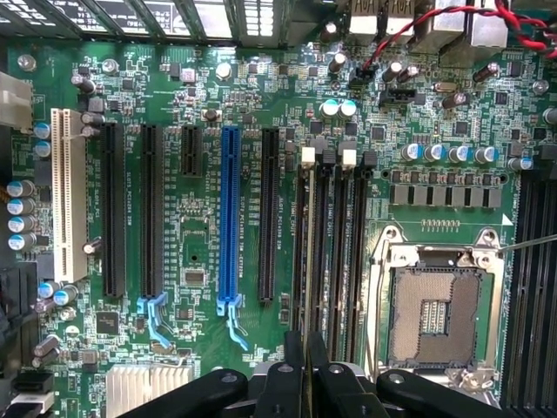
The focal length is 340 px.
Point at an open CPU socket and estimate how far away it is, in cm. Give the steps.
Pixel: (435, 314)
Opposite edges: (367, 302), (501, 312)
Size in the image = √((501 − 367)² + (312 − 302)²) = 134 px
Real size ≈ 8.0 cm
Distance from the camera = focal length × real size ÷ size in the image = 340 × 8.0 ÷ 134 = 20.3 cm
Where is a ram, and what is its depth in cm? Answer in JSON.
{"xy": [305, 287], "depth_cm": 19.2}
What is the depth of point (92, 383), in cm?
19.4
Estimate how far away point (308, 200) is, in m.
0.19
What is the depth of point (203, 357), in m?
0.20
